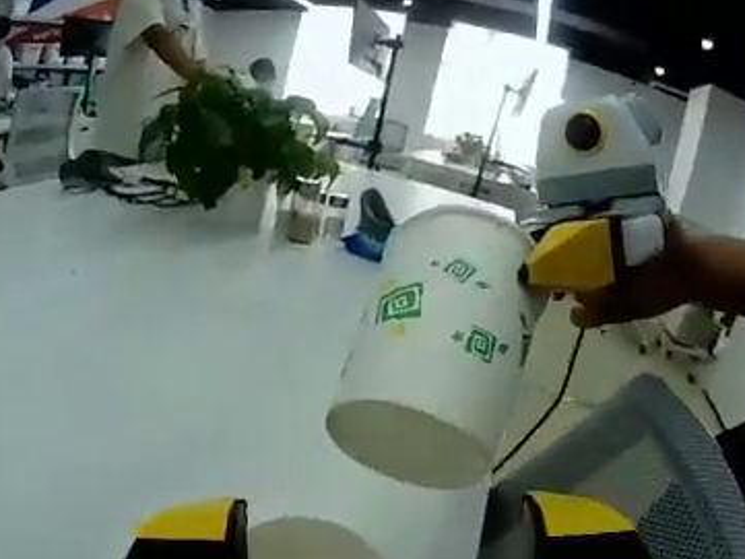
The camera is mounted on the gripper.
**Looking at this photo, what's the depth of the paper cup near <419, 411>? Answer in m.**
approximately 0.115 meters

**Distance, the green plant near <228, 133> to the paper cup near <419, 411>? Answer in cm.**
approximately 70.8 centimeters

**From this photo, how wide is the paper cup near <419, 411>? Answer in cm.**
approximately 5.3 centimeters

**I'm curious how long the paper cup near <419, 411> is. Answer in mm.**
approximately 98 millimeters

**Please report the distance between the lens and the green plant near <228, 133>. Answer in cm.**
approximately 68.8 centimeters

